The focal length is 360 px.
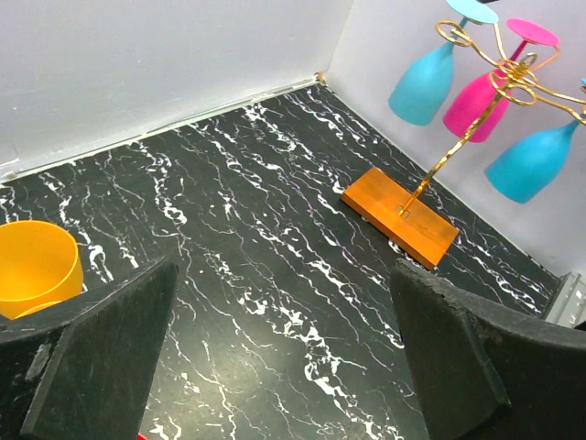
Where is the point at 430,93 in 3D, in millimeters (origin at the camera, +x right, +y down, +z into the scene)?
(218, -194, 538)

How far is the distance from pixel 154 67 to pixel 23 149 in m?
0.245

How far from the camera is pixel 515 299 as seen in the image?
65.5 cm

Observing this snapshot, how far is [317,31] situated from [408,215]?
0.487 meters

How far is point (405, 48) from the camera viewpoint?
0.781 meters

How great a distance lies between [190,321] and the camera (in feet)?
1.568

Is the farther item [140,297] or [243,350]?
[243,350]

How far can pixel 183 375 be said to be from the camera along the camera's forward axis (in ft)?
1.432

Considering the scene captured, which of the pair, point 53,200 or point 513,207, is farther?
point 513,207

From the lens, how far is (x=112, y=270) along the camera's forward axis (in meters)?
0.492

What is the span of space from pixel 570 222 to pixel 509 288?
0.606 feet

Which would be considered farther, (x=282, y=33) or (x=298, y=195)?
(x=282, y=33)

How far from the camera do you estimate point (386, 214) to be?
0.667 m

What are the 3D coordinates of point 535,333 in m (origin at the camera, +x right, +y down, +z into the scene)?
(0.053, 0.023, 0.075)

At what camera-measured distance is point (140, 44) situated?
1.863 feet

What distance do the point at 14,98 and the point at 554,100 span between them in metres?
0.859

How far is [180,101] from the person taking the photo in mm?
700
